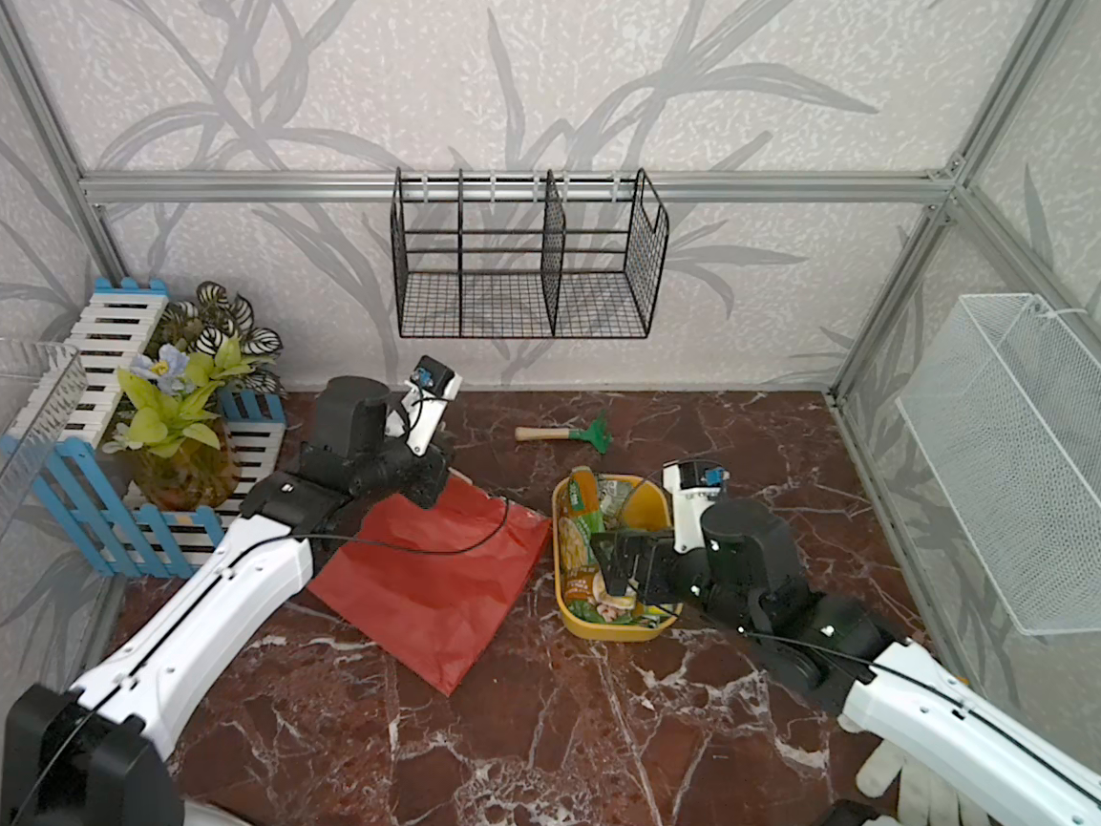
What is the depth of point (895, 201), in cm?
100.9
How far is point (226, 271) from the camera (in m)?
1.090
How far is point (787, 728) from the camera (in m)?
0.867
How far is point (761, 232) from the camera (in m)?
1.053
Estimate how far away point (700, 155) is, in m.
0.958
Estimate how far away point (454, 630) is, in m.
0.909
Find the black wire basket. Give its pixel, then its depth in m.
(476, 254), 1.062 m
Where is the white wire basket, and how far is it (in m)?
(1092, 527), 0.630 m
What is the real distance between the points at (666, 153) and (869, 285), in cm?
42.6
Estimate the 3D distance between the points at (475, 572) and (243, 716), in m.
0.338
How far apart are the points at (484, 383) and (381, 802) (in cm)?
70.2
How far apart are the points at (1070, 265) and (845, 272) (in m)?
0.321
